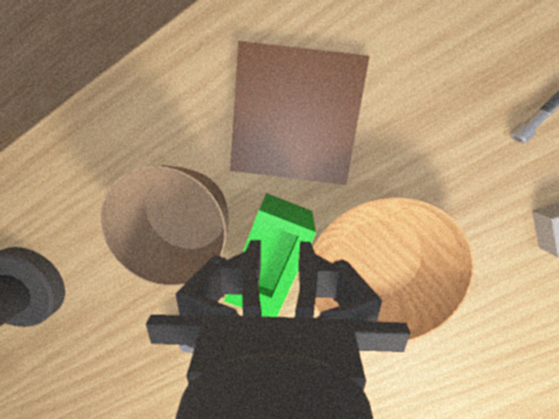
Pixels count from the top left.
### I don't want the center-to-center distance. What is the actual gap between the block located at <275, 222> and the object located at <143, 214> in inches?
0.6

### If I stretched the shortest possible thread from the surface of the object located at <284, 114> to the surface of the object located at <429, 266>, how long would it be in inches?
1.0

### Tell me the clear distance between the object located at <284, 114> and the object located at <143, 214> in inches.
0.7

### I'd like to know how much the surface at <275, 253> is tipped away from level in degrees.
0

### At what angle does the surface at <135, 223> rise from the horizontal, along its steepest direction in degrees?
77

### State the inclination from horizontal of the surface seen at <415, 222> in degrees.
44

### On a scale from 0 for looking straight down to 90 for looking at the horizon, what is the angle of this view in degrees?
17

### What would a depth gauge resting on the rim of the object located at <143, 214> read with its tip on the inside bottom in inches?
2.1

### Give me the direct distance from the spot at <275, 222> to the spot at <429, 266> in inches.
6.6

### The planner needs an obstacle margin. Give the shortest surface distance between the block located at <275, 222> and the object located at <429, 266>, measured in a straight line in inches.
0.3

